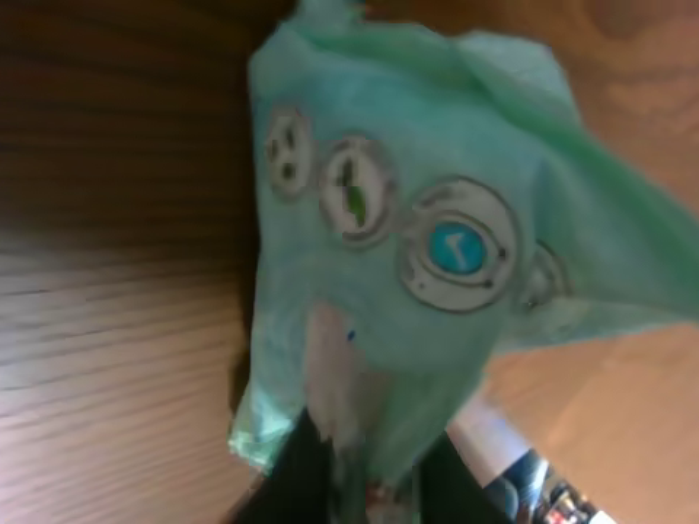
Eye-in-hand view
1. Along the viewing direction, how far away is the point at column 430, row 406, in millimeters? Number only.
73
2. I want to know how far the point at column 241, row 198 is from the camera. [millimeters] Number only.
91
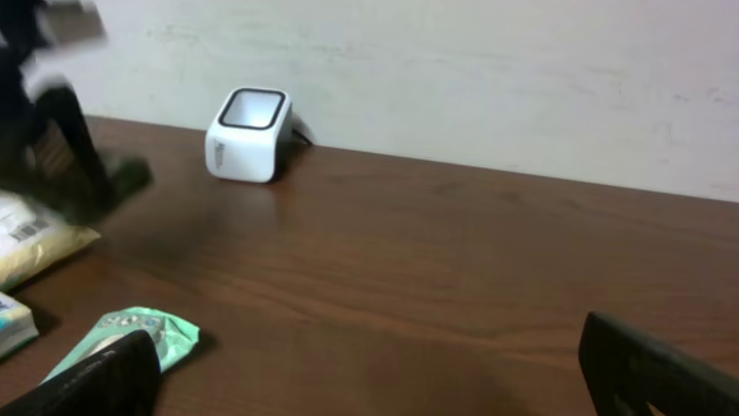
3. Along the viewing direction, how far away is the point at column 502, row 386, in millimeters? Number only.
287
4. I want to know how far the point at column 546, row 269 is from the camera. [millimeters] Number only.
405
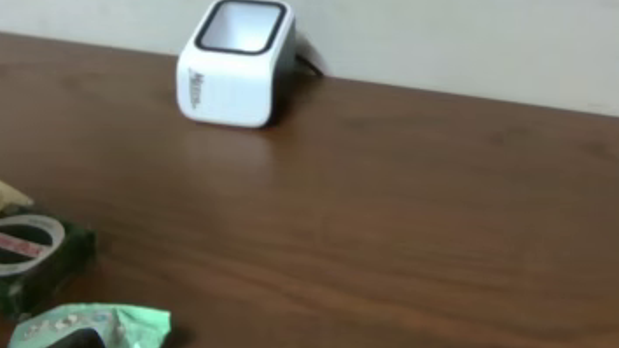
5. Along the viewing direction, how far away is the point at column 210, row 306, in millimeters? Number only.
340
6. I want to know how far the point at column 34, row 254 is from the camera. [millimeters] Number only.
347
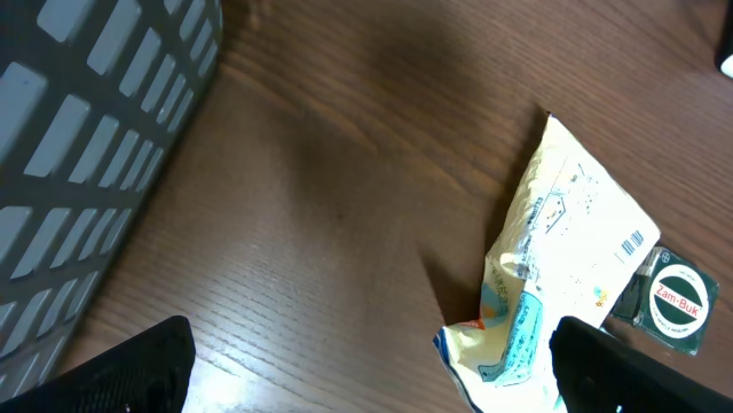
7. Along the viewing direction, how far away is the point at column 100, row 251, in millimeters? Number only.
188
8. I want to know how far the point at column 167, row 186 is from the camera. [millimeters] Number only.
249
